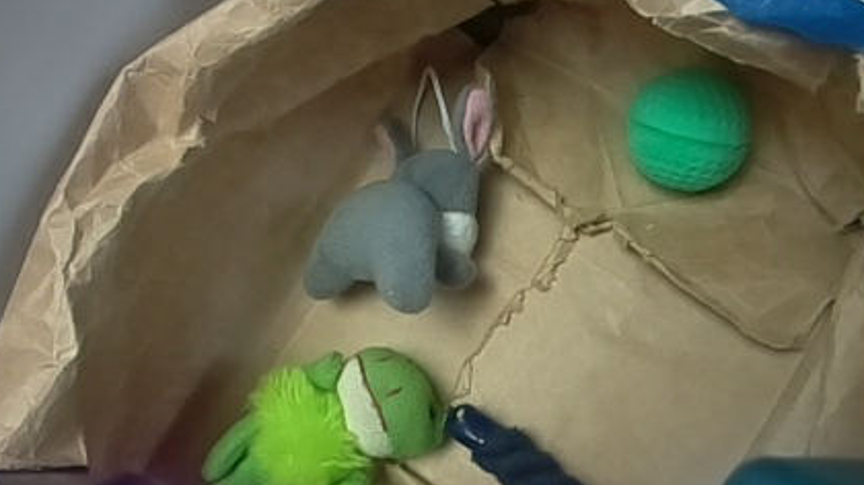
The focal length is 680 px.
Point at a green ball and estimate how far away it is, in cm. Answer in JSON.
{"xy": [690, 130], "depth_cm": 21.2}
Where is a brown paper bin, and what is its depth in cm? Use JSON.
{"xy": [157, 130], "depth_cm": 18.7}
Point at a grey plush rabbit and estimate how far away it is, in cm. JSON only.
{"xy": [402, 227], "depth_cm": 20.9}
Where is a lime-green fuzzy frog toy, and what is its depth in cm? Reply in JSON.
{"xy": [321, 432], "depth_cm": 20.9}
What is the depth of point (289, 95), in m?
0.216
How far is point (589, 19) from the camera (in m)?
0.243
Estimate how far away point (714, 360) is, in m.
0.223
